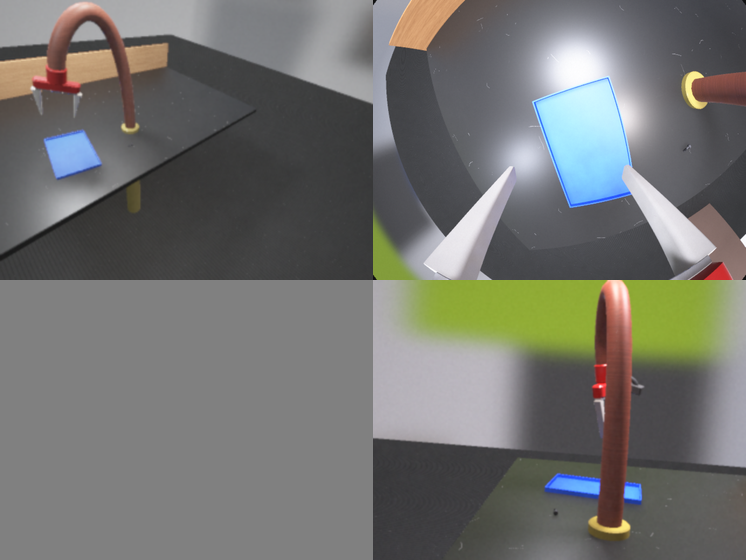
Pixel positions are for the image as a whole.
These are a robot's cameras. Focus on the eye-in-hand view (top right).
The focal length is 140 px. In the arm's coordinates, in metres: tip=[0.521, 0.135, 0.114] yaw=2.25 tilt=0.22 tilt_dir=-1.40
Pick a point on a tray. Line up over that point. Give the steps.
Tray: at (586, 141)
Where the gripper would land: (580, 136)
Offset right in the image ~ 0.013 m
Offset up in the image ~ -0.011 m
Image right, in the arm's axes = (cos(yaw), sin(yaw)) = (cos(2.25), sin(2.25)) = (-0.628, 0.778)
Image up, in the arm's axes = (-sin(yaw), cos(yaw)) = (-0.778, -0.628)
Move = offset right * image right + offset up * image up = 0.013 * (-0.628, 0.778) + (-0.011) * (-0.778, -0.628) = (0.000, 0.017) m
Target = tip + move = (0.521, 0.135) + (0.000, 0.017) = (0.521, 0.152) m
Distance to move = sqrt(0.000**2 + 0.017**2) = 0.017 m
Already lined up (within 0.02 m)? 0.017 < 0.02, so yes
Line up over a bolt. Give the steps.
Bolt: at (687, 147)
Where the gripper would land: (580, 136)
Offset right in the image ~ 0.274 m
Offset up in the image ~ -0.016 m
Image right, in the arm's axes = (cos(yaw), sin(yaw)) = (cos(2.25), sin(2.25)) = (-0.628, 0.778)
Image up, in the arm's axes = (-sin(yaw), cos(yaw)) = (-0.778, -0.628)
Move = offset right * image right + offset up * image up = 0.274 * (-0.628, 0.778) + (-0.016) * (-0.778, -0.628) = (-0.160, 0.223) m
Target = tip + move = (0.521, 0.135) + (-0.160, 0.223) = (0.361, 0.358) m
Distance to move = sqrt((-0.160)**2 + 0.223**2) = 0.274 m
Already lined up (within 0.02 m)? 0.274 >= 0.02, so no
